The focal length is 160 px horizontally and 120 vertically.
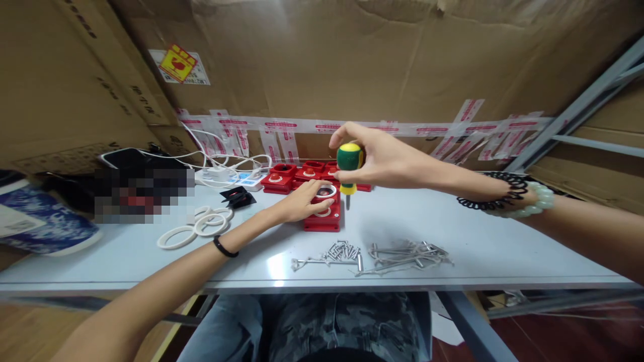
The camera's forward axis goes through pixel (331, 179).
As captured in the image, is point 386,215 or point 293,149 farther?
point 293,149

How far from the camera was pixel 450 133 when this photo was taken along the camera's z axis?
1.394 ft

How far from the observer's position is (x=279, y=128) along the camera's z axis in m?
0.419

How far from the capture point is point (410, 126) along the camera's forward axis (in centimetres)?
41.0

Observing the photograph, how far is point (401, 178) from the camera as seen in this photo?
0.133m

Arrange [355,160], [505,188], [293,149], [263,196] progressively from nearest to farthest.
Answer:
1. [505,188]
2. [355,160]
3. [263,196]
4. [293,149]

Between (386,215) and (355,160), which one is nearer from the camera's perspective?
(355,160)

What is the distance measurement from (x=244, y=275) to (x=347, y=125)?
309 millimetres

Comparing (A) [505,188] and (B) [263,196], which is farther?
(B) [263,196]

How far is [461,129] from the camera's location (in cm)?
41.9

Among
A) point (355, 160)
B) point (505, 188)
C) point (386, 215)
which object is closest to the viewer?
point (505, 188)

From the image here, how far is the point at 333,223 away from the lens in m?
0.304

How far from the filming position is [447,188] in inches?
4.88

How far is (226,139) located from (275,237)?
1.290 feet

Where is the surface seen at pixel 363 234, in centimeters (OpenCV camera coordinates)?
(6.0, 13.7, 30.0)

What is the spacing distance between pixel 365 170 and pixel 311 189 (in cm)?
17.5

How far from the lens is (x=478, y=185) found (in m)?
0.116

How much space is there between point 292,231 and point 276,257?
6.2 cm

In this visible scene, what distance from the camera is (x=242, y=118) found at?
411 mm

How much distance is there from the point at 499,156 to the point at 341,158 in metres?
0.611

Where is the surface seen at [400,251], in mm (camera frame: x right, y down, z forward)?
(116, 161, 269)

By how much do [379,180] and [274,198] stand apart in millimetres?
329

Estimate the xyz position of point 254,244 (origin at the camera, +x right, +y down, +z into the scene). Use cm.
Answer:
(-13.7, 15.2, 28.1)
